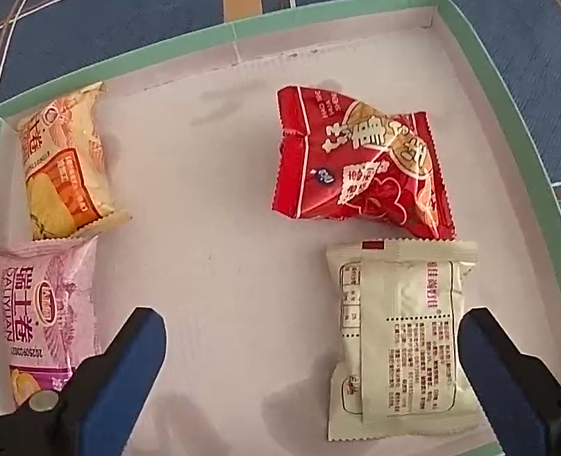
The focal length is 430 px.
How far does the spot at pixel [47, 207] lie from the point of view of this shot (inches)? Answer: approx. 7.2 inches
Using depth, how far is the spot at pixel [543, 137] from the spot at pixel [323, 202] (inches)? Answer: approx. 5.5 inches
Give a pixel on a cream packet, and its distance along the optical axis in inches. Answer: [400, 338], 6.4 inches
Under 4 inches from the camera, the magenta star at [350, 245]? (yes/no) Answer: no magenta star in this image
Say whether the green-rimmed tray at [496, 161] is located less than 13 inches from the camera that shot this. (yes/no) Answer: yes
